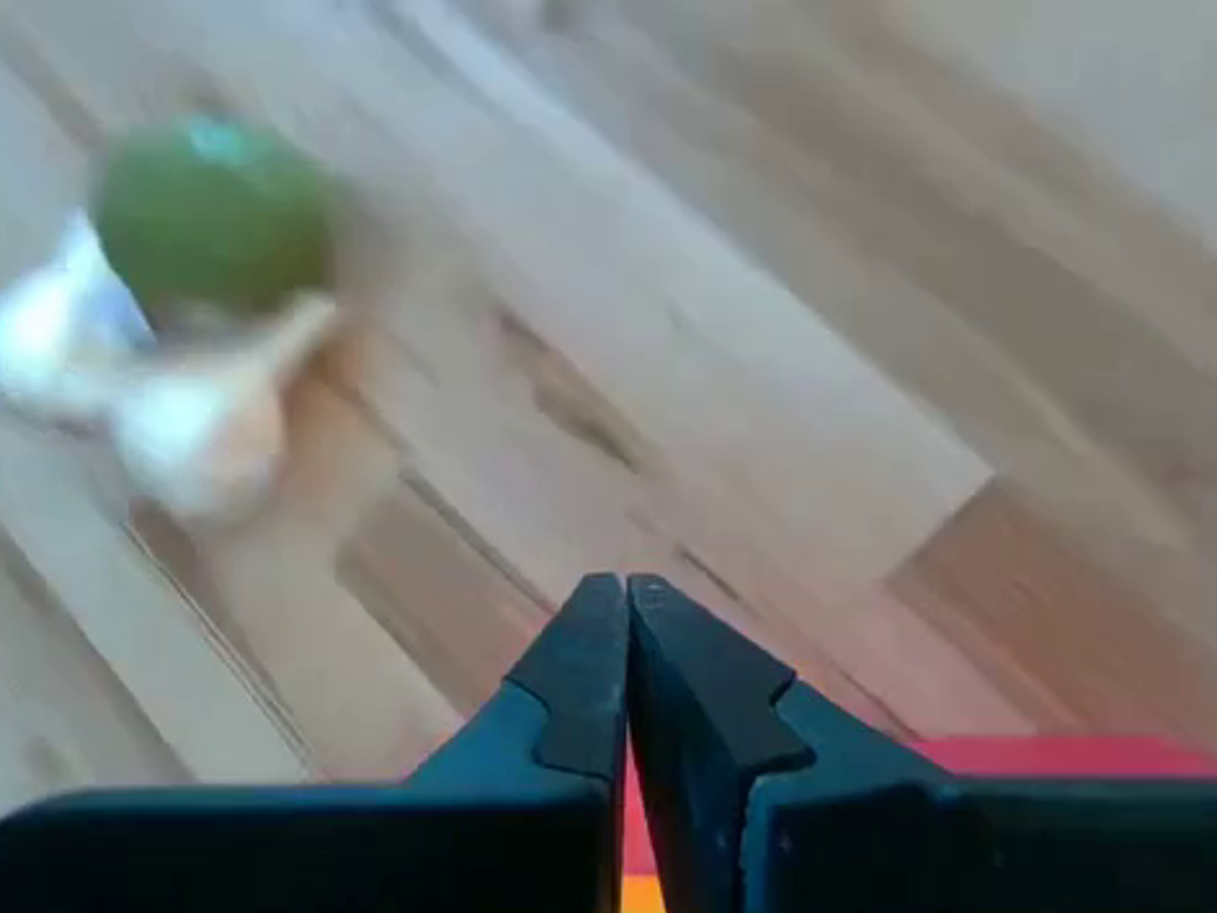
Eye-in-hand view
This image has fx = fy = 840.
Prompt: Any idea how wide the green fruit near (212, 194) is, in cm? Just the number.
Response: 5.6

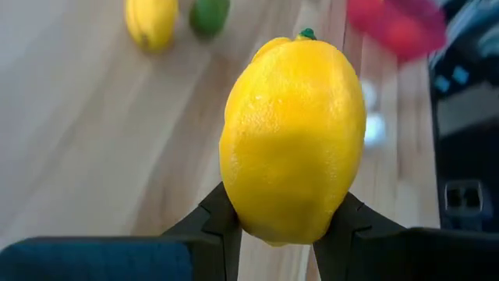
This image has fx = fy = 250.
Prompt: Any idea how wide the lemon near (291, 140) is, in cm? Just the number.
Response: 4.0

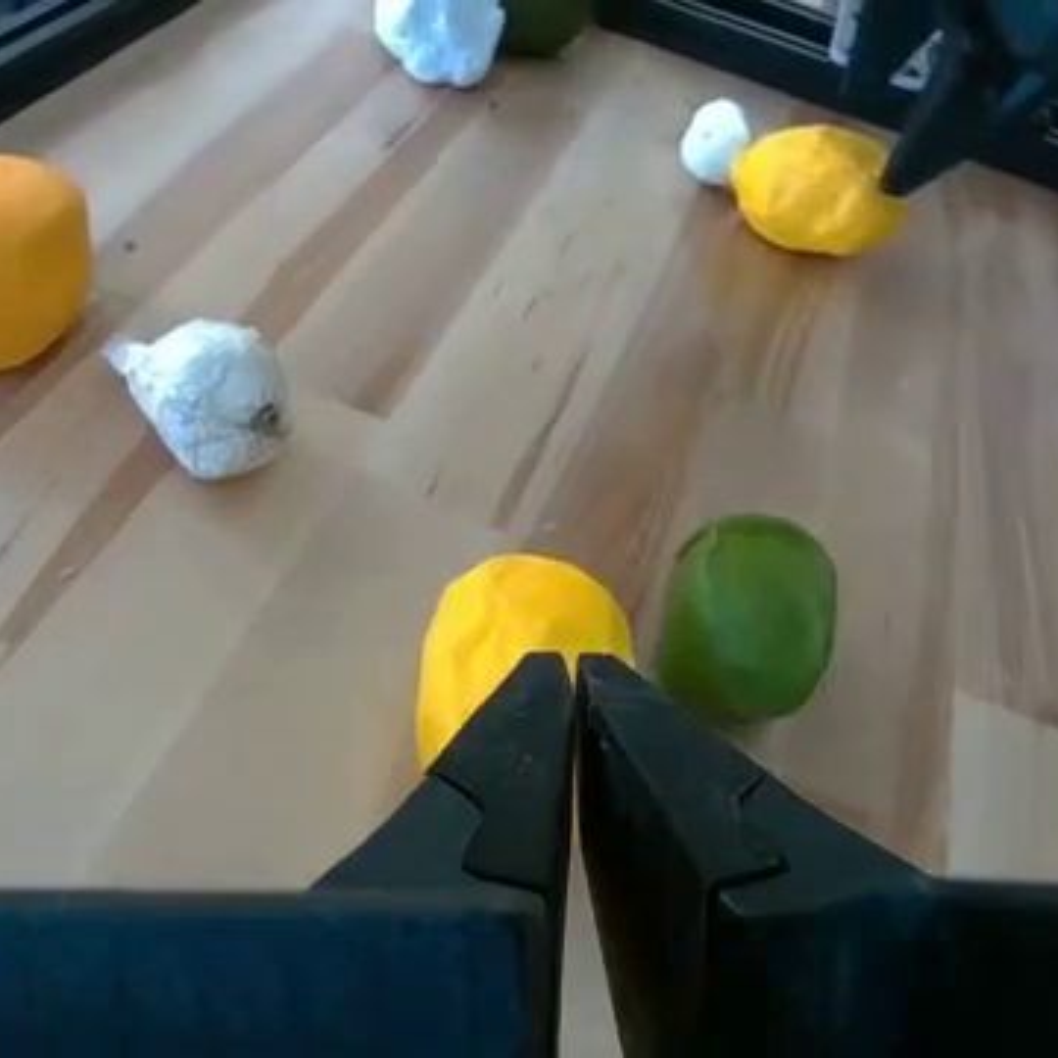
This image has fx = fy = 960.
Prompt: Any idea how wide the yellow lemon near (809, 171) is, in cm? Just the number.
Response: 5.4

